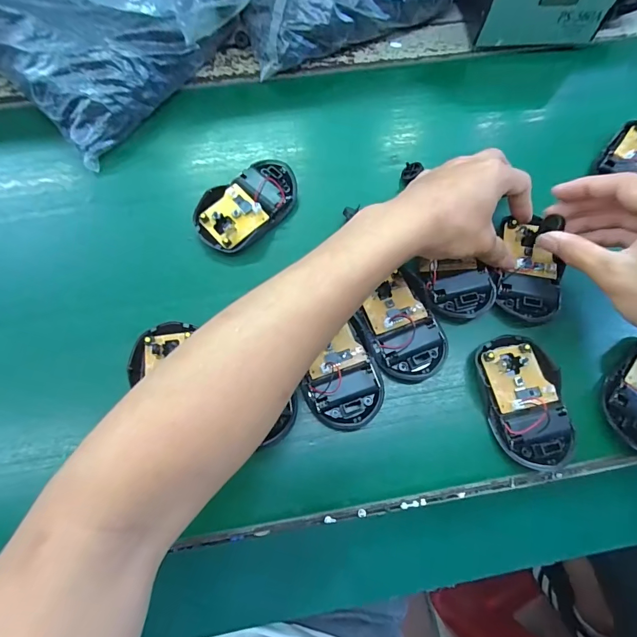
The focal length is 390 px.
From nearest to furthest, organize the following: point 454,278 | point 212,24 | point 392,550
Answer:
point 392,550, point 454,278, point 212,24

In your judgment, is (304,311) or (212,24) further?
(212,24)

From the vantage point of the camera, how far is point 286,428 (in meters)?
0.28

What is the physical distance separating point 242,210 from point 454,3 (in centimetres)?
34.6

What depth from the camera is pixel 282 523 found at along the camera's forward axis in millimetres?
272

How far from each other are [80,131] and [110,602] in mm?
359

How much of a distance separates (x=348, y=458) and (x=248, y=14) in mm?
432

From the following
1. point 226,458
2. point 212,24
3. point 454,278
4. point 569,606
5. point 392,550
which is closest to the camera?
point 226,458

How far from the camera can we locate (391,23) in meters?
0.40

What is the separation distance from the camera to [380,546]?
27.4 centimetres

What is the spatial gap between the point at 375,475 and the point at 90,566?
0.19m

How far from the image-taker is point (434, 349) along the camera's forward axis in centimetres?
30.2

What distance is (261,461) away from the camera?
279mm

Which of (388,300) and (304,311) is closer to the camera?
(304,311)

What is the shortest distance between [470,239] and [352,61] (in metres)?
0.26

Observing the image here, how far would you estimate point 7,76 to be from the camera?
0.36 meters

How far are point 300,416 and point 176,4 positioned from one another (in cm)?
36.8

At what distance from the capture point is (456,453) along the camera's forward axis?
0.29 m

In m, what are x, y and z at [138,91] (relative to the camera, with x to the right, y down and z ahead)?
(-0.162, -0.205, 0.350)

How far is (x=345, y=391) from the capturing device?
0.935 feet

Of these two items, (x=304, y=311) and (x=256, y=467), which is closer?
(x=304, y=311)

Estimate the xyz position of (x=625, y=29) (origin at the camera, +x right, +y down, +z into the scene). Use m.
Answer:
(0.334, -0.314, 0.421)

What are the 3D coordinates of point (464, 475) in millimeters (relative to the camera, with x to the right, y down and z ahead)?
(107, 115, 283)
